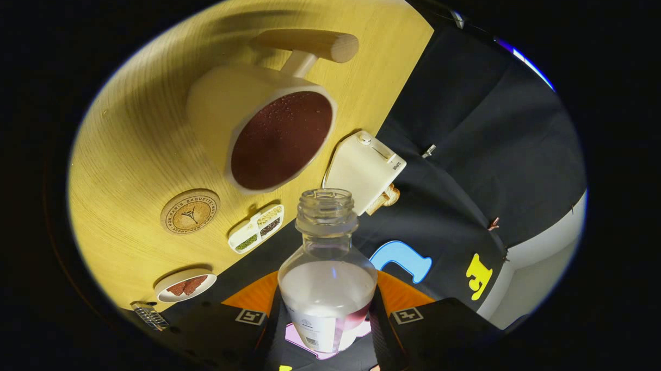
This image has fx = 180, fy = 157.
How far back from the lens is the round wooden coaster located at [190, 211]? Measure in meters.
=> 0.163 m
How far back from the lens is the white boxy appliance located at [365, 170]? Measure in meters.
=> 0.390 m
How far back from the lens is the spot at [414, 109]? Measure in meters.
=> 0.906 m
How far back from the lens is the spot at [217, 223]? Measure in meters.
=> 0.241 m
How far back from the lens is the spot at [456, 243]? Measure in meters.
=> 0.756 m
